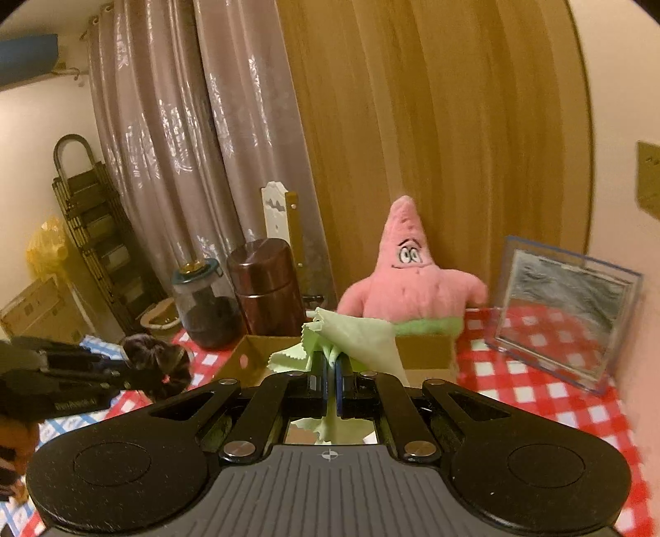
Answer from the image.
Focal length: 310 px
- the dark canister located at (260, 267) width (real): 10.2 centimetres
- max dimension of the dark canister located at (260, 267): 16.4 centimetres
- the cardboard box located at (427, 357) camera range: 42.1 centimetres
- the light green cloth located at (367, 340) depth value: 14.6 centimetres
